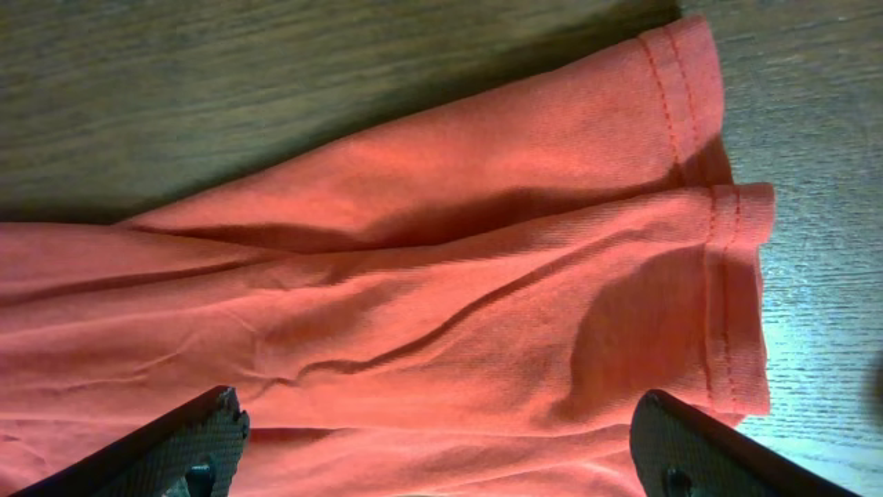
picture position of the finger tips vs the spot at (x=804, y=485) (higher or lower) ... higher
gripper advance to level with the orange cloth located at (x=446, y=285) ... 5.6 cm
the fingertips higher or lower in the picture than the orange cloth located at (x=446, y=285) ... lower
